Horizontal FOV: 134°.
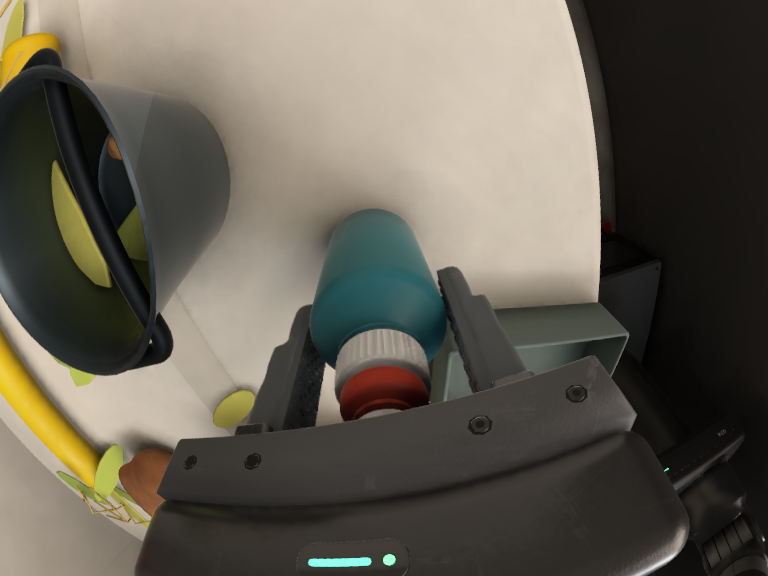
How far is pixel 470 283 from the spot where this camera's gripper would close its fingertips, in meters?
0.086

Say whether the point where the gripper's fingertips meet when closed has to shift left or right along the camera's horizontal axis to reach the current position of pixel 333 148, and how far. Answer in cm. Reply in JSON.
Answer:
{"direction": "left", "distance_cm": 2.7}

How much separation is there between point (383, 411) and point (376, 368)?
1.3cm

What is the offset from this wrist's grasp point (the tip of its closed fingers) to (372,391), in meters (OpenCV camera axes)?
(-0.001, 0.020, -0.071)

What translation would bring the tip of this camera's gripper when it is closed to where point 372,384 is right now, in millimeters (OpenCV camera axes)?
(-1, 18, -71)

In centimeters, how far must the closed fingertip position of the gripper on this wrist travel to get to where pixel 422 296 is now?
4.3

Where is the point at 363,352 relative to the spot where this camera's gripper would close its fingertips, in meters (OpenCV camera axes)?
(-0.004, 0.011, -0.061)

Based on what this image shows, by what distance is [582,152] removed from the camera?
0.172 metres

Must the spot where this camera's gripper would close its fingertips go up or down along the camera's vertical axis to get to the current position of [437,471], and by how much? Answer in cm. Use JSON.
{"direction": "down", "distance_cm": 2.5}

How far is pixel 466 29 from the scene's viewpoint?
139 mm

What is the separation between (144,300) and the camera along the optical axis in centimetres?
10.6

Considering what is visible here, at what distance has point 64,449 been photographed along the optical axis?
10.81 inches

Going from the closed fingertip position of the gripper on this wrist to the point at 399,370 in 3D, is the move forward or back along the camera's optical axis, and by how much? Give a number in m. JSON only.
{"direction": "back", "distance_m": 0.067}

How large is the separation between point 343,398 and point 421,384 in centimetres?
2.2

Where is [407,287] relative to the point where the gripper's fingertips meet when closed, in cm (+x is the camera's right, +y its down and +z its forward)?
(1.0, -0.8, -4.2)

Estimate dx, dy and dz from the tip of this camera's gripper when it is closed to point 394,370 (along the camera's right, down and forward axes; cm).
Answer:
(0.4, 1.5, -6.7)

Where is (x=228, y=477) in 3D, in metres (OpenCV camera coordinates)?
(-0.035, 0.043, 0.060)

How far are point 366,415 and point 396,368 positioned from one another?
0.62 inches

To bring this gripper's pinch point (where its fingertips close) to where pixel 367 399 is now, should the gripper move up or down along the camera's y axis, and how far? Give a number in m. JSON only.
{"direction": "down", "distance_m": 0.022}

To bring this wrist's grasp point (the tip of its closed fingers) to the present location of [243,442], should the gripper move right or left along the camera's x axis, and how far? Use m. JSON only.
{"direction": "left", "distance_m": 0.033}
